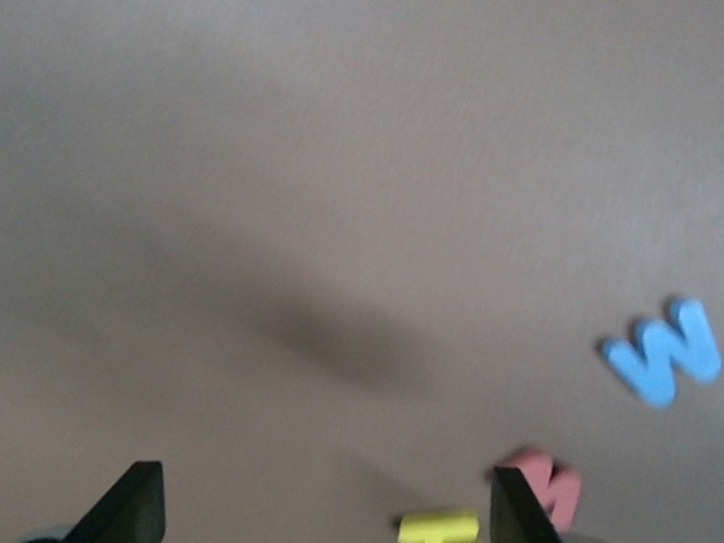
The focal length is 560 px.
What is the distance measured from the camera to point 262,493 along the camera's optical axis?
24.3cm

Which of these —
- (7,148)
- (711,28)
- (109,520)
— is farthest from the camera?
(7,148)

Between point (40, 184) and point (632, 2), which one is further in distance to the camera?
point (40, 184)

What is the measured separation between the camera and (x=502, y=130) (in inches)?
8.17

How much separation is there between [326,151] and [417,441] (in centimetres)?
12.5

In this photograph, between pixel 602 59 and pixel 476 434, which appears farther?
pixel 476 434

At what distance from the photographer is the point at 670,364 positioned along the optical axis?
0.21 meters

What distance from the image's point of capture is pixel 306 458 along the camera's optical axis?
0.24 meters

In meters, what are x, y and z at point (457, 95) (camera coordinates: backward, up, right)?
(-0.206, 0.065, 0.035)

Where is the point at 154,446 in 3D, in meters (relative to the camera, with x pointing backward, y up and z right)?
(-0.243, -0.077, -0.091)

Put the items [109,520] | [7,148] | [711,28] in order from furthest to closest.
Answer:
[7,148] → [711,28] → [109,520]

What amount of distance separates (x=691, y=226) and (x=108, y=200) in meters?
0.23

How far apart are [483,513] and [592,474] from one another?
1.92 inches

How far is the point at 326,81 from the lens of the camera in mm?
209

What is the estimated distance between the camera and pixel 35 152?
0.730ft

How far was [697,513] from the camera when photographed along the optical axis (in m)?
0.23

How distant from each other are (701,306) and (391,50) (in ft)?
0.49

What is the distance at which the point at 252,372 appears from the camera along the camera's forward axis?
233 millimetres

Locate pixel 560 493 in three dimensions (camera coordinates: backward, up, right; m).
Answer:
(-0.225, -0.091, 0.082)

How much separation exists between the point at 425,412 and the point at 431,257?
0.07 metres

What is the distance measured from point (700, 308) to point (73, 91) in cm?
25.4

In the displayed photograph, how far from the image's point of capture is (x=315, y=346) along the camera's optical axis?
0.23m

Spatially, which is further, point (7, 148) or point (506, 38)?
point (7, 148)
